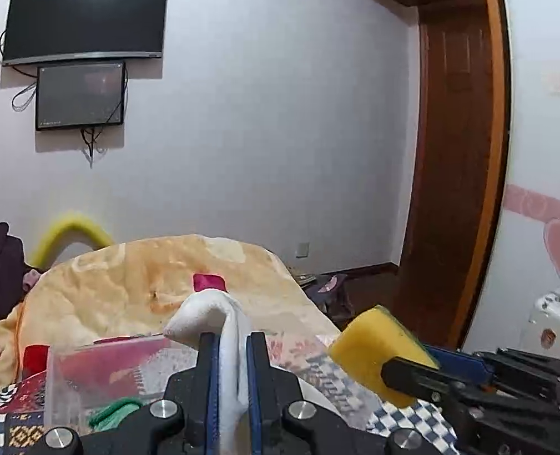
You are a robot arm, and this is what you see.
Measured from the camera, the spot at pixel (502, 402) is 0.116 m away.
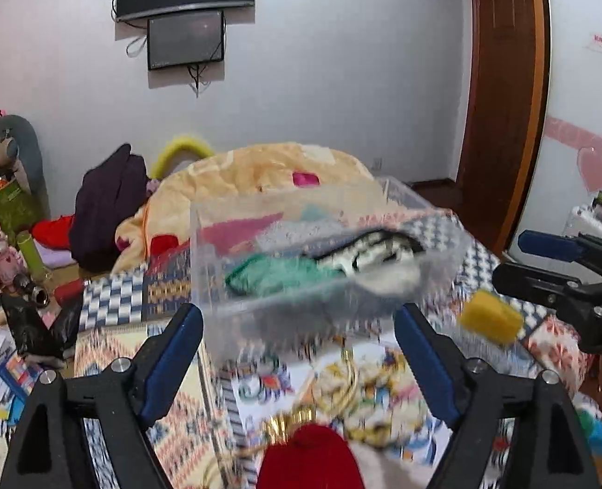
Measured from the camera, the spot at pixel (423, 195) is 2.138 m away.
